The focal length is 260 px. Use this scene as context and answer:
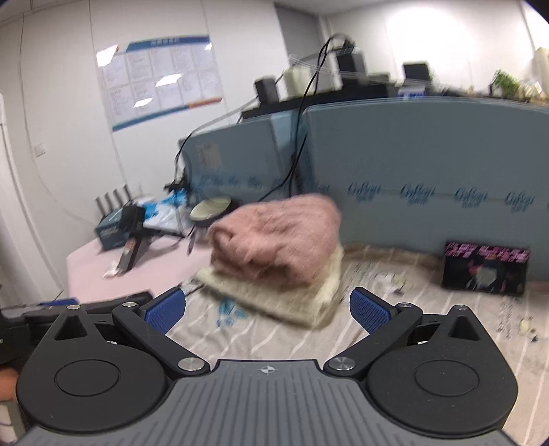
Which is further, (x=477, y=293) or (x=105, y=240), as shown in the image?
(x=105, y=240)

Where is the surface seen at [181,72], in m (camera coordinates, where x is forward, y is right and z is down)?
(1.971, -0.801, -1.448)

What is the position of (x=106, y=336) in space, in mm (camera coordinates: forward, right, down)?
(74, -59, 40)

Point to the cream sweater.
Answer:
(275, 295)

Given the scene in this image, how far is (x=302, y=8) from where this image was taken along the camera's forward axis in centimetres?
275.1

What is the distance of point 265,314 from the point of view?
369 mm

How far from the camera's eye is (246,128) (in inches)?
19.59

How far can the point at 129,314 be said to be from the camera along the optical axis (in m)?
0.079

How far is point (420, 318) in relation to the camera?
76 mm

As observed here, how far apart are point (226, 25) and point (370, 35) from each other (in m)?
2.247

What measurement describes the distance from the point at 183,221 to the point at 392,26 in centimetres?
399.4

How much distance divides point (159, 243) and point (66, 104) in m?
1.722

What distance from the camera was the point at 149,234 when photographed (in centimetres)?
63.7

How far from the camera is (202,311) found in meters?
0.400

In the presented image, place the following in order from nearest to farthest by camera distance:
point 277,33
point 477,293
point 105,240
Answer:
point 477,293 < point 105,240 < point 277,33

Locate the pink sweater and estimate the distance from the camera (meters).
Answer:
(278,236), 0.377 meters

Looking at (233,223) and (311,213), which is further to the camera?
(233,223)

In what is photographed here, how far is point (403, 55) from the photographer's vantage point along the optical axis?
8.834 ft

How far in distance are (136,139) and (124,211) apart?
61.73 inches
